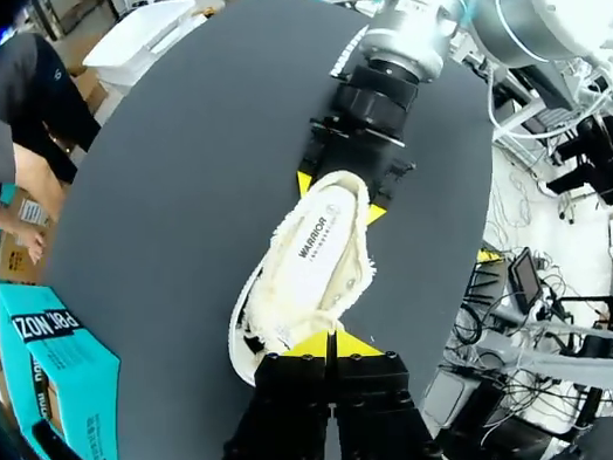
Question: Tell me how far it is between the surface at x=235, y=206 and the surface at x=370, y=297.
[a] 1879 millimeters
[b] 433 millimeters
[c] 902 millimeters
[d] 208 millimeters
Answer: d

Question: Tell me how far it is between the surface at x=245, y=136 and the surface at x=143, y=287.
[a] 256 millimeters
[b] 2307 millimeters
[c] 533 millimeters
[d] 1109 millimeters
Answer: a

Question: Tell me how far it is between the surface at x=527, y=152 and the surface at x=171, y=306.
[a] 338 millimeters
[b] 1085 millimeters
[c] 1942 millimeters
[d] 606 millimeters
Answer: c

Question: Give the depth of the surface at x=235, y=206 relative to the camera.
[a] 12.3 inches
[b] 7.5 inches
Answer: a

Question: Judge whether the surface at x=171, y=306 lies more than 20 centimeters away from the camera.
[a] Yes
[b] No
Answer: a

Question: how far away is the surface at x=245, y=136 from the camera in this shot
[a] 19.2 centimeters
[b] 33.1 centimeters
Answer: b

